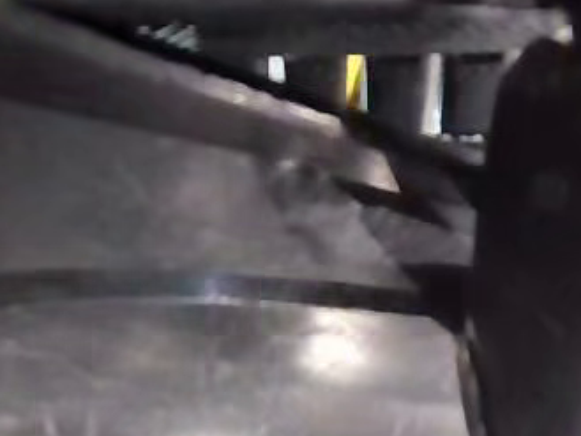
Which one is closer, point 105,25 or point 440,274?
point 105,25

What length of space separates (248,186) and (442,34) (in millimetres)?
33

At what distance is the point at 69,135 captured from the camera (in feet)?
0.228

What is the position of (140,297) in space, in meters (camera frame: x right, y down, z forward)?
(-0.022, 0.012, 0.083)

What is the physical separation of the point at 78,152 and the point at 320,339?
47 millimetres

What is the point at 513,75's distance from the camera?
0.189ft

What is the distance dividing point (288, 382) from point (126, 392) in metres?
0.026

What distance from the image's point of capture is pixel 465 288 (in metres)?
0.083

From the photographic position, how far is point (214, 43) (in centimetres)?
6.6

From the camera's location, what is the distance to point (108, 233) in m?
0.077

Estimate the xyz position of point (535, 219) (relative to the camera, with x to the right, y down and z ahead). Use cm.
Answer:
(2.8, 0.0, 5.8)

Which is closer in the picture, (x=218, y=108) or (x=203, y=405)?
(x=218, y=108)

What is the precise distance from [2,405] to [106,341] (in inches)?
0.72

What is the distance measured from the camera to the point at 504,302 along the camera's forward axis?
67mm

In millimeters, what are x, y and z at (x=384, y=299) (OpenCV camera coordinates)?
(16, 13, 87)

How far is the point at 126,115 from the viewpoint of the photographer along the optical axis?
6.9cm

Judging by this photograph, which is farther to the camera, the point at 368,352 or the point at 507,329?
the point at 368,352

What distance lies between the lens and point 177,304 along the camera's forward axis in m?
0.084

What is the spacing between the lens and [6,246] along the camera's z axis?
0.076 m

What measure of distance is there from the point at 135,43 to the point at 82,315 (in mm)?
41
